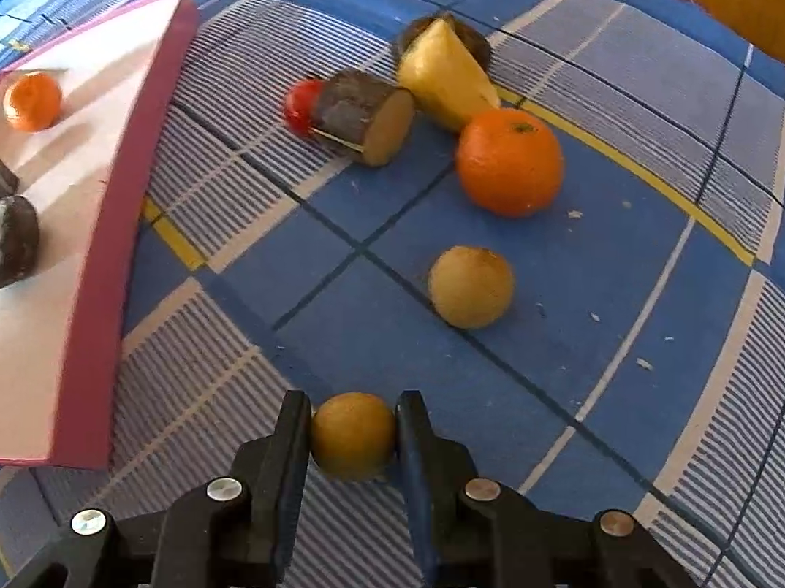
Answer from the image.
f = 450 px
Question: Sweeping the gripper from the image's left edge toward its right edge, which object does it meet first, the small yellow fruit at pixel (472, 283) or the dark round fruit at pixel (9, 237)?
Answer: The dark round fruit.

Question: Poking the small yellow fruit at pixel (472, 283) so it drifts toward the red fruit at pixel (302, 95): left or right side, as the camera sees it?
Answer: Right.

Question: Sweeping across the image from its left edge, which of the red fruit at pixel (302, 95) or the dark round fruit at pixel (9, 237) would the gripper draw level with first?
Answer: The dark round fruit.

